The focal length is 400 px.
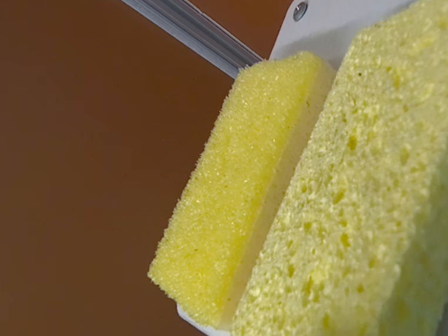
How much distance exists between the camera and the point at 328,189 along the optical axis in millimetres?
121

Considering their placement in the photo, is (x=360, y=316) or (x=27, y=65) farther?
(x=27, y=65)

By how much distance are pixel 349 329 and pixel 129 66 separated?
615 millimetres

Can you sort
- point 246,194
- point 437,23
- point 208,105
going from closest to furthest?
point 437,23 → point 246,194 → point 208,105

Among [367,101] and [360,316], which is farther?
[367,101]

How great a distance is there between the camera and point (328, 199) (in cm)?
11.9

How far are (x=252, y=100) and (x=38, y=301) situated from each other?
50.5 cm

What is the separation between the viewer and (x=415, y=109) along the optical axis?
0.332 feet

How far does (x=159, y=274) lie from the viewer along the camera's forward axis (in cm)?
20.7

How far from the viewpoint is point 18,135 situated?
1.964 feet

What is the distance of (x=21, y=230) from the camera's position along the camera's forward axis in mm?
597

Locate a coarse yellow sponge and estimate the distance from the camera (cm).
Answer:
[394, 209], 9.2 cm

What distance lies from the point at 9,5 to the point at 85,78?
11.2 centimetres

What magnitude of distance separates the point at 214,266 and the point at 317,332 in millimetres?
77

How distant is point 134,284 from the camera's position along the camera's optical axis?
0.65 meters

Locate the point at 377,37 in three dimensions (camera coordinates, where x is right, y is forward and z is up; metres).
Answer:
(0.056, 0.137, 0.045)

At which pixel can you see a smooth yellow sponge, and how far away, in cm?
(232, 179), 18.6 cm

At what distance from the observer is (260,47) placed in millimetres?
680

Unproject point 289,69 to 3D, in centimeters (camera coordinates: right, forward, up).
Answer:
(3.2, 18.4, 4.3)
